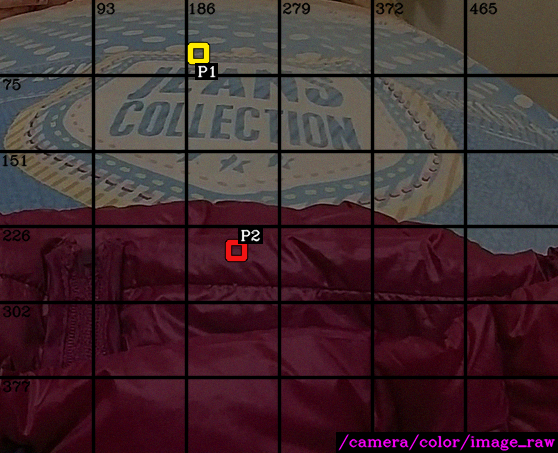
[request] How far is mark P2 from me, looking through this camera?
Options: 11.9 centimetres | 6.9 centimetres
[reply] 11.9 centimetres
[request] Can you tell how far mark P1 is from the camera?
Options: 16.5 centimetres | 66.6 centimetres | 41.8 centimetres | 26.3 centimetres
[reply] 41.8 centimetres
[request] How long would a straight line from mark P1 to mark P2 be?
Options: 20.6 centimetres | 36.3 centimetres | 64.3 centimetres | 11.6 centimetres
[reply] 36.3 centimetres
